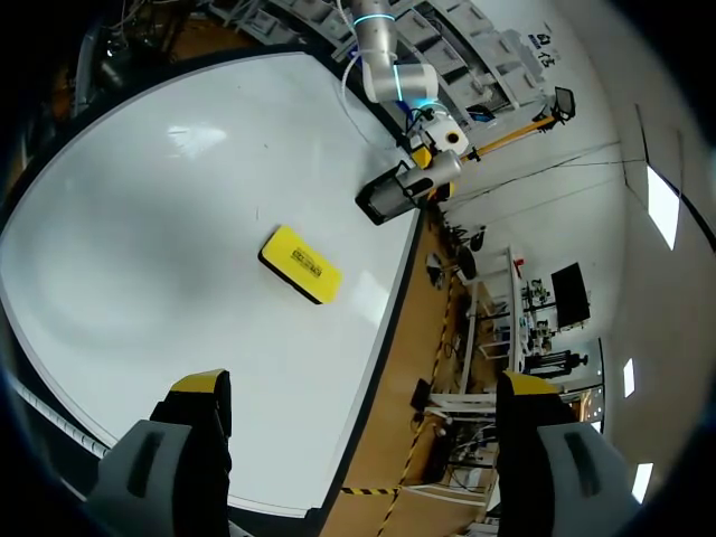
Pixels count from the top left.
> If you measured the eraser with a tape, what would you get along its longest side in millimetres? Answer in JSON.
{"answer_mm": 116}
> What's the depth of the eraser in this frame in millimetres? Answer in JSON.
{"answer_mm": 289}
